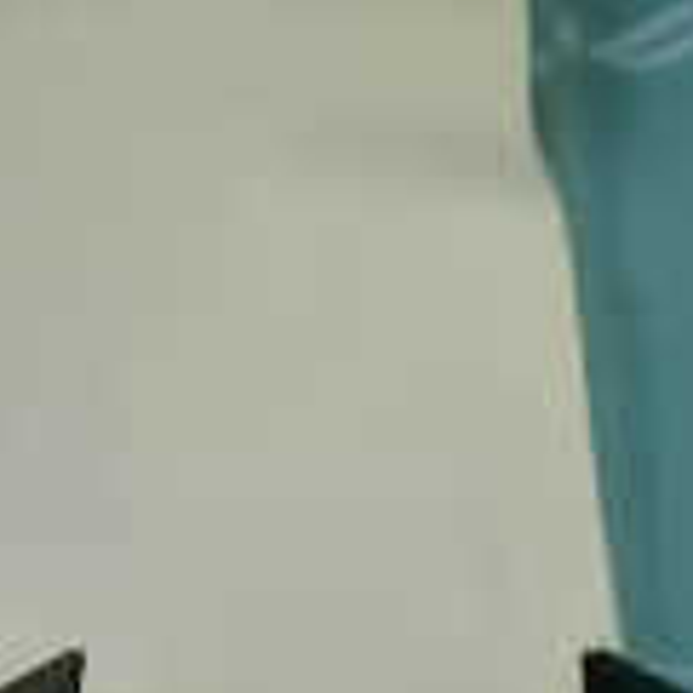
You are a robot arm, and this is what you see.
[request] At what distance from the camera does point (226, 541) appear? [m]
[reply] 0.286 m.
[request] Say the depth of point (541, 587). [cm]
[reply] 25.7 cm.
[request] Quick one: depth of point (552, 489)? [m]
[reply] 0.248 m.
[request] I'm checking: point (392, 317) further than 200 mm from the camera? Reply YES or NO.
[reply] YES.
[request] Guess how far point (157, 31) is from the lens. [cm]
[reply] 24.6 cm.
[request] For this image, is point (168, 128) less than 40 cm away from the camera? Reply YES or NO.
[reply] YES.
